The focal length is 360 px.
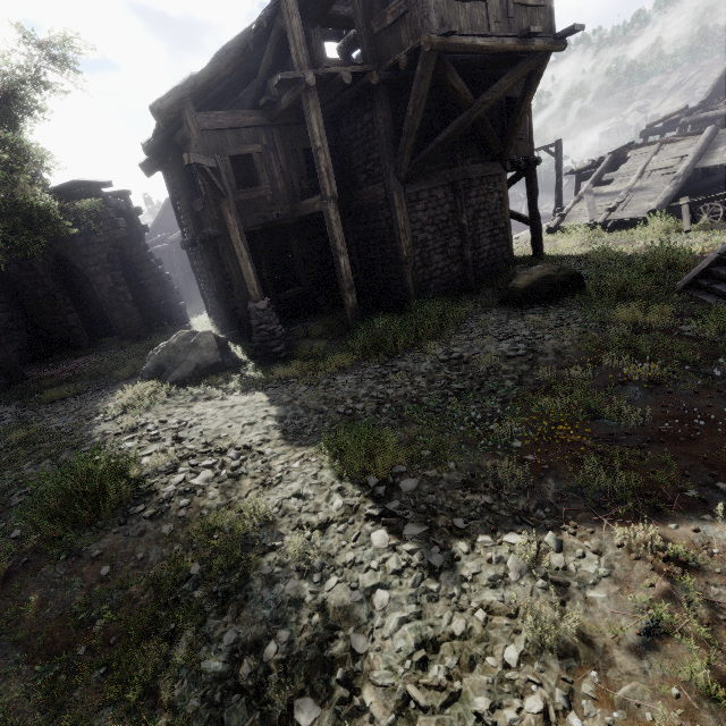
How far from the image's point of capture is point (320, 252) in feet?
49.7

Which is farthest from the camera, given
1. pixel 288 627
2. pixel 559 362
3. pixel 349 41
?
pixel 349 41

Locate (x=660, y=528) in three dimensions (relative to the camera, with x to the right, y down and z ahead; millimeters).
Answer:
(2820, 1563, 3438)

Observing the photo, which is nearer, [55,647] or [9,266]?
[55,647]

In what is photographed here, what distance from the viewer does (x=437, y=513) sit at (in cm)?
416

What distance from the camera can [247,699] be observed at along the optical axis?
2.85 metres

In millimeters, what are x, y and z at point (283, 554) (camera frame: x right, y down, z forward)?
(-889, 2125, 4035)

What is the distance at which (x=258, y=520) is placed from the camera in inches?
173

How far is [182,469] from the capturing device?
542 cm

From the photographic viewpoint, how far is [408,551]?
12.3ft

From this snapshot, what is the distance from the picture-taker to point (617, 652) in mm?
2641

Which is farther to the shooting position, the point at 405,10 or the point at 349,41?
the point at 349,41

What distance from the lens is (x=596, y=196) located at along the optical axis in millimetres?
19594

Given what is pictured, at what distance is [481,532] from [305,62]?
10.9 metres

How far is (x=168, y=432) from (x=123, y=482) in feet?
6.02

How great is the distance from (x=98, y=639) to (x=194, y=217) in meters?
12.3

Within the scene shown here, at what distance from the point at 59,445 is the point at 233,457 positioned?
3848mm

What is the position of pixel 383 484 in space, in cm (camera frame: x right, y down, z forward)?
(28, 160, 478)

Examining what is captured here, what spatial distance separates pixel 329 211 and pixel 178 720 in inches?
399

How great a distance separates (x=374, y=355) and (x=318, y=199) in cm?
491

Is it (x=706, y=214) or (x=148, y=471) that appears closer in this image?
(x=148, y=471)

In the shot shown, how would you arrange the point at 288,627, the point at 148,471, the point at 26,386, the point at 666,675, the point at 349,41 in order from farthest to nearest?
1. the point at 349,41
2. the point at 26,386
3. the point at 148,471
4. the point at 288,627
5. the point at 666,675

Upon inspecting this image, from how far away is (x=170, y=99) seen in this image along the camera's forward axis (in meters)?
9.59
